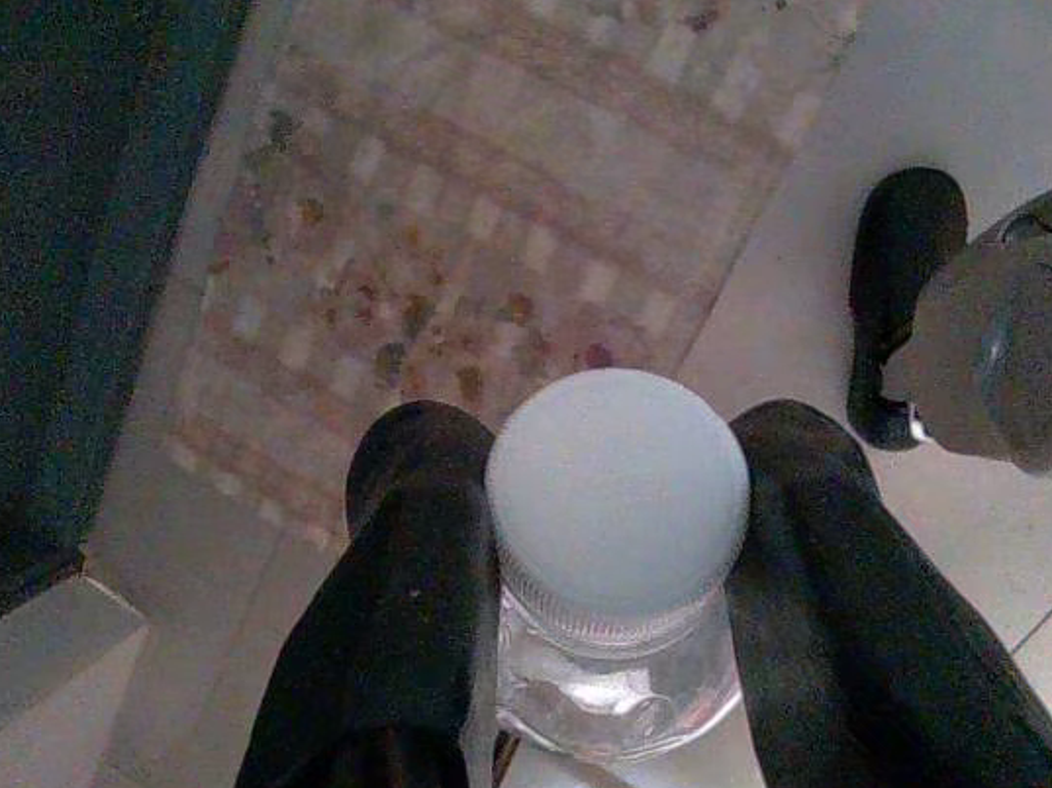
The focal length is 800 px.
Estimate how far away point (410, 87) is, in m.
0.621
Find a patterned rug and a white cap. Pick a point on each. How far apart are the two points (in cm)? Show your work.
Patterned rug: pixel (524, 146), depth ≈ 61.2 cm
White cap: pixel (614, 473), depth ≈ 8.2 cm
Offset across the image ≈ 20.6 cm
Depth offset = 61.2 - 8.2 = 53.0 cm
Distance = sqrt(offset across the image^2 + depth offset^2) = sqrt(20.6^2 + 53.0^2) = 56.9 cm
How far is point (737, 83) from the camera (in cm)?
56.6
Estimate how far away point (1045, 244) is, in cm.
25.1
